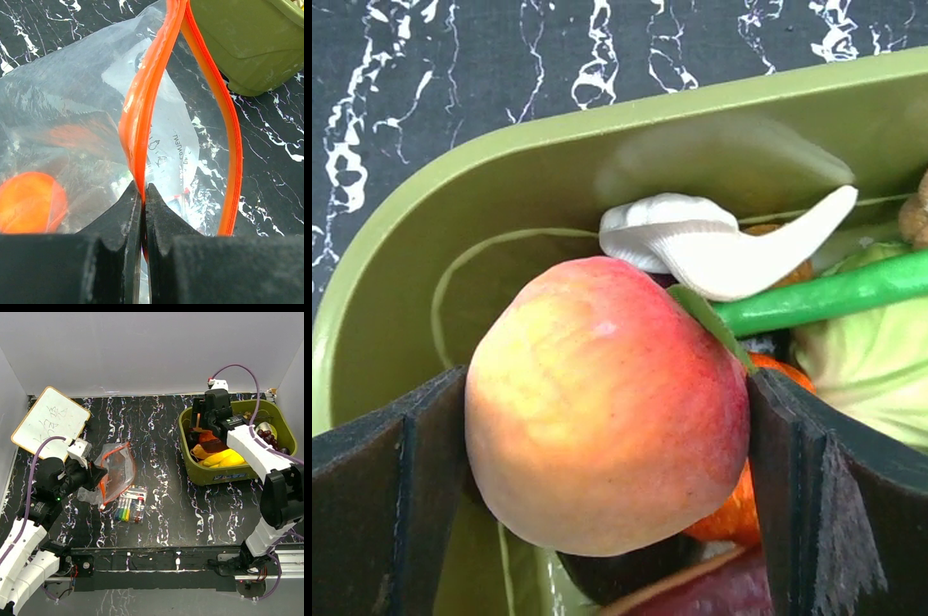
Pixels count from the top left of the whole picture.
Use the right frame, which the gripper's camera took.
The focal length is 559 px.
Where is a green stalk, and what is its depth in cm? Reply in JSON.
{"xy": [868, 283], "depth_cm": 20.0}
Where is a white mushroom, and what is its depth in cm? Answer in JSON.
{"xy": [701, 237], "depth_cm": 19.6}
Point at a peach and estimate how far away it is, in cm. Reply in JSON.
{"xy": [598, 372], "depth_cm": 11.5}
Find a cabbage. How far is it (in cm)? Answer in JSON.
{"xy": [920, 367], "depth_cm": 20.0}
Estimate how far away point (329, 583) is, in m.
0.07
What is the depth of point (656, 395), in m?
0.12
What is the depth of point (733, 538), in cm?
20.2
